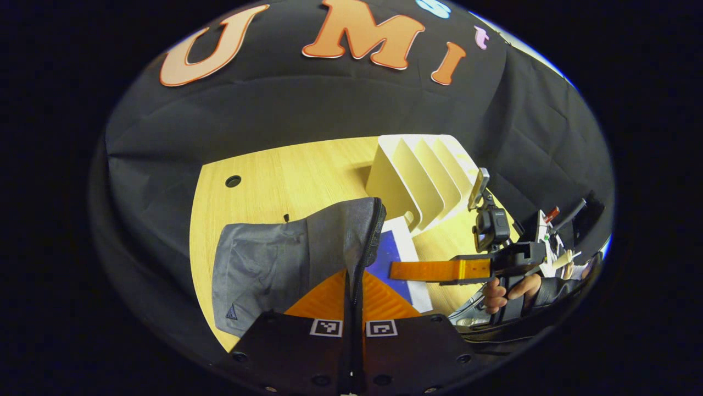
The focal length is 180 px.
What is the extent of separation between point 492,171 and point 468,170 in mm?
826

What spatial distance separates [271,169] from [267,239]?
32.0 cm

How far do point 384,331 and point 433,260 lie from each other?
1.465 feet

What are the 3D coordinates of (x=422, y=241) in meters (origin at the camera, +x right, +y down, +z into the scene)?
(0.204, 0.131, 0.464)

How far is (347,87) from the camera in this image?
478 millimetres

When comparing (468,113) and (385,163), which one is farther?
(468,113)

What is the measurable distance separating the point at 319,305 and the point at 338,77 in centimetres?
62.1

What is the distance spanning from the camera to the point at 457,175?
48.7 cm

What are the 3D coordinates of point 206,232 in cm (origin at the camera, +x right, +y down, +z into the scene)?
(-40.0, 9.9, 35.9)

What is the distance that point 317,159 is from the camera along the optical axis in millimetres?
618

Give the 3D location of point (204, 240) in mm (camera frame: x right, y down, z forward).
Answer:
(-398, 119, 343)

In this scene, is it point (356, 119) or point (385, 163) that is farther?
point (356, 119)

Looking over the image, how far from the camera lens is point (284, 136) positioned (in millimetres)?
590

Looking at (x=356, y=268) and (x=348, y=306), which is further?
(x=356, y=268)

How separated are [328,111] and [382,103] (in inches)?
8.80

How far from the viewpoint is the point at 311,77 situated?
15.61 inches

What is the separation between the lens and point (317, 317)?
71 millimetres

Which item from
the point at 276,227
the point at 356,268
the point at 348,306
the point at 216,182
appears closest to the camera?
the point at 348,306

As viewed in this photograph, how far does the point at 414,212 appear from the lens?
36.0cm

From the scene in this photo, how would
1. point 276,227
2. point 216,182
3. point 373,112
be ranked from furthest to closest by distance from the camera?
point 373,112
point 216,182
point 276,227

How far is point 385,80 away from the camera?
0.485 metres

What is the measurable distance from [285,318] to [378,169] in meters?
0.433

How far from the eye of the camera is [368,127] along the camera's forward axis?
0.707 meters
